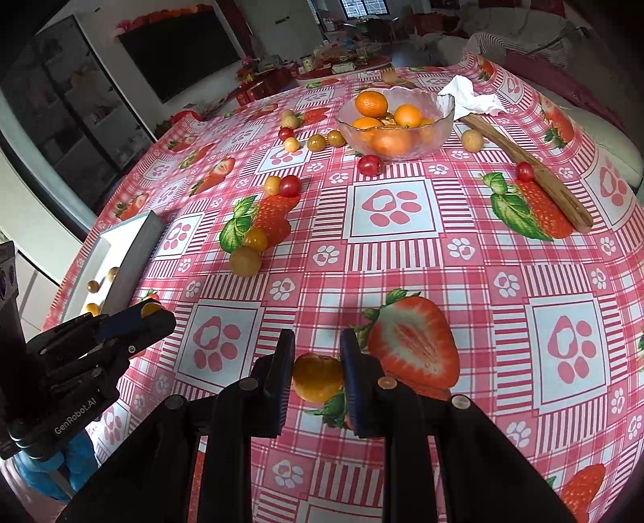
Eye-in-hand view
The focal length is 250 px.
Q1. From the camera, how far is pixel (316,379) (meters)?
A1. 0.111

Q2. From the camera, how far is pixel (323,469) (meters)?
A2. 0.104

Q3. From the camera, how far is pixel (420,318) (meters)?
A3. 0.134

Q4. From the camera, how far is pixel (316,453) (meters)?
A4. 0.111

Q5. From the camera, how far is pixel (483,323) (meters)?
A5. 0.118

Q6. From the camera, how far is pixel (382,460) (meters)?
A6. 0.098

